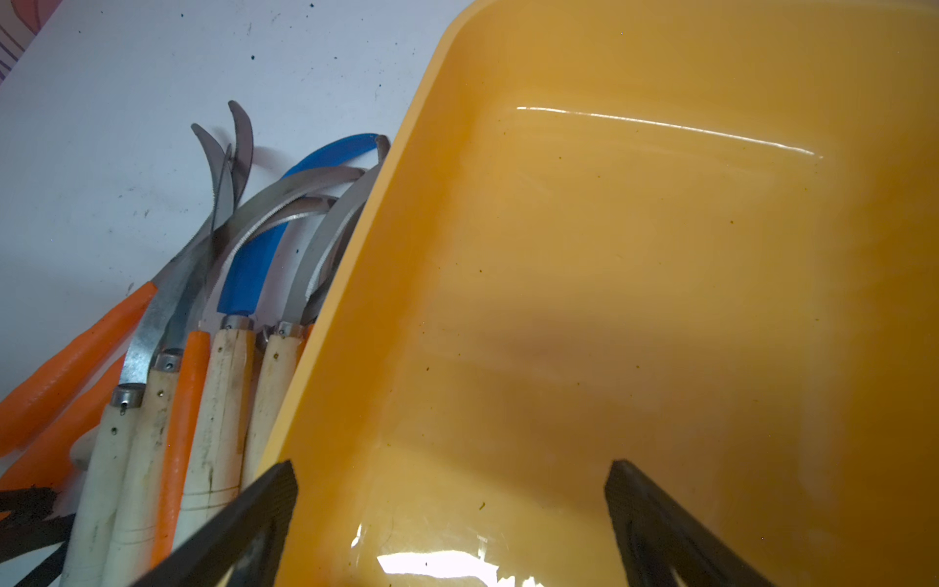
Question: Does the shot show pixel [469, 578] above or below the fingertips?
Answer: below

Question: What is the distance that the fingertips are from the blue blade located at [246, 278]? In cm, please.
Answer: roughly 18.8 centimeters

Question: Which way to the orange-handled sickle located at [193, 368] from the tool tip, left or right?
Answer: left

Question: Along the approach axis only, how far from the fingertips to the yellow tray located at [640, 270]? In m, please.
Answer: roughly 0.115 meters

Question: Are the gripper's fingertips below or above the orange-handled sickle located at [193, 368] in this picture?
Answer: below

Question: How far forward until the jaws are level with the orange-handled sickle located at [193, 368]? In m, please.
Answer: roughly 0.085 meters

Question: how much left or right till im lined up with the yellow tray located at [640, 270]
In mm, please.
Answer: 107 millimeters to the right

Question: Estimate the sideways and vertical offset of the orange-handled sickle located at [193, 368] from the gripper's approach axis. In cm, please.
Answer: 15.0 centimeters to the left and 3.0 centimeters down

